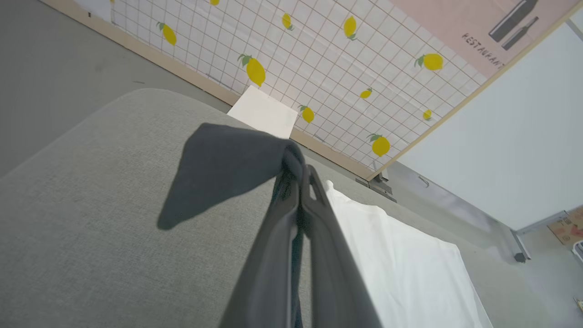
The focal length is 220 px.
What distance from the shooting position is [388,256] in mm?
357

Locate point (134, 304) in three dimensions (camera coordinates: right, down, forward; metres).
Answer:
(-0.144, 0.140, 0.197)

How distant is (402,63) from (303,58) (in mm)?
326

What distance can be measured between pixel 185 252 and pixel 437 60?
2.748 feet

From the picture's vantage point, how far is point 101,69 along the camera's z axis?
0.791 m

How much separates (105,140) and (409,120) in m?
0.893

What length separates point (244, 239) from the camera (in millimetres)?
273

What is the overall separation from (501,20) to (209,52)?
3.024 ft

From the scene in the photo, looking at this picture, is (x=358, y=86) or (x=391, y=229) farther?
(x=358, y=86)

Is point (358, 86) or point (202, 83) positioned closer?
point (358, 86)

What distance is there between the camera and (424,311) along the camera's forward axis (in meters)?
0.322

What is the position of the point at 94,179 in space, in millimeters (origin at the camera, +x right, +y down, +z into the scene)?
(-228, 29, 251)

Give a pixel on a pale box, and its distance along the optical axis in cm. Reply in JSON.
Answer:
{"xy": [263, 111], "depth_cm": 81.6}

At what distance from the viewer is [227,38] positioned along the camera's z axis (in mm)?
769

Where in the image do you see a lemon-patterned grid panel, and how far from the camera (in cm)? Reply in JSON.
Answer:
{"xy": [319, 58], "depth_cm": 75.6}

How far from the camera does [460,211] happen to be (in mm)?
1325

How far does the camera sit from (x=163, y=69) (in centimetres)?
91.1

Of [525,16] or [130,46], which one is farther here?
[130,46]

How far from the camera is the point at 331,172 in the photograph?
46.9 cm
